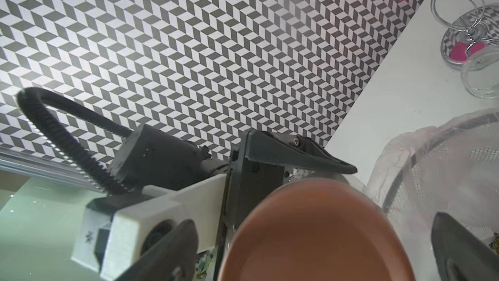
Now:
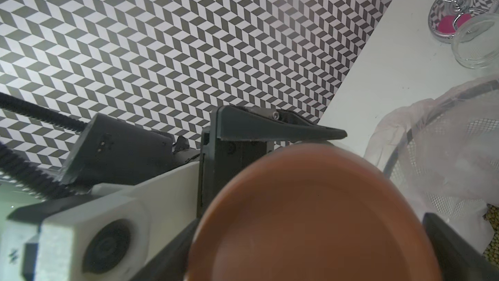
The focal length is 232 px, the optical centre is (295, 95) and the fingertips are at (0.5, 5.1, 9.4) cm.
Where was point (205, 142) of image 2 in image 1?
[233, 159]
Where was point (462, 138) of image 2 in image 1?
[465, 165]
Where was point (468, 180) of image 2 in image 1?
[472, 206]
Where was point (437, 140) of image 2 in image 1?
[440, 165]
